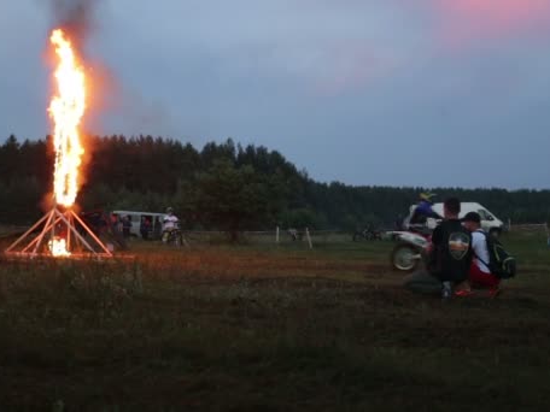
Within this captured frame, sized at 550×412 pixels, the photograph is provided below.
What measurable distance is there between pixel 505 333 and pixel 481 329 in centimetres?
23

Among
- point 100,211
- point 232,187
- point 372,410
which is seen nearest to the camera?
point 372,410

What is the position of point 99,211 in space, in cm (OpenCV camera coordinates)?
(-552, 17, 2749)

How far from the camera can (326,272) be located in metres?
17.5

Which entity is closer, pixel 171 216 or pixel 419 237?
pixel 419 237

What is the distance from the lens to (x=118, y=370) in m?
6.26

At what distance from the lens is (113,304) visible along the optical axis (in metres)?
9.80

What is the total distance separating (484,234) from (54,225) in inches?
504

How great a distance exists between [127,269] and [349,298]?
4.14 m

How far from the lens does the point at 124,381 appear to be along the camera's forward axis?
19.4ft

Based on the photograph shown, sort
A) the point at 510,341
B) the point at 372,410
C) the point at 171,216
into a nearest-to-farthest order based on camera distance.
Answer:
the point at 372,410 < the point at 510,341 < the point at 171,216

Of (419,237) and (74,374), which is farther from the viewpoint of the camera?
(419,237)

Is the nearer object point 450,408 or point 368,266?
point 450,408

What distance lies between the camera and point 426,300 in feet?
36.8

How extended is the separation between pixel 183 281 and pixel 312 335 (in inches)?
247

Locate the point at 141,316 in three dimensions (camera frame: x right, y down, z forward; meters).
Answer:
(-1.37, 1.13, 8.99)

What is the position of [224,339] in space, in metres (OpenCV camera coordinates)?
(-0.42, 1.11, 7.34)

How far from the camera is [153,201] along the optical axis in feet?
246

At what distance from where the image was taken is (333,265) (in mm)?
20624

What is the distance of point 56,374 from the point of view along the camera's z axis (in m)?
6.23

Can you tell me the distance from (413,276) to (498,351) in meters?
4.91

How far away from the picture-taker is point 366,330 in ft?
27.6

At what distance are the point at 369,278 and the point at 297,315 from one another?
6721mm
